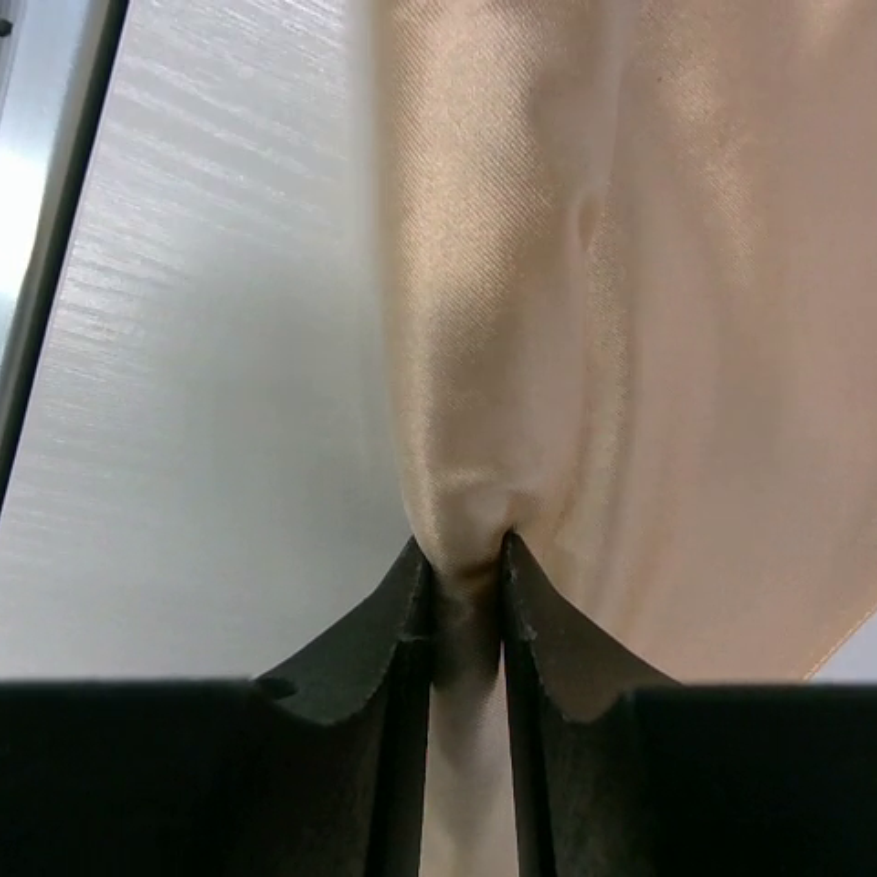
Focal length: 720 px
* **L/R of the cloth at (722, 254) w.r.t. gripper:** Right
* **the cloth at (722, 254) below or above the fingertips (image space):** Above
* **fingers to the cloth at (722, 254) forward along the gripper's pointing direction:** 4 centimeters
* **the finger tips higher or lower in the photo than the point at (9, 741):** Higher
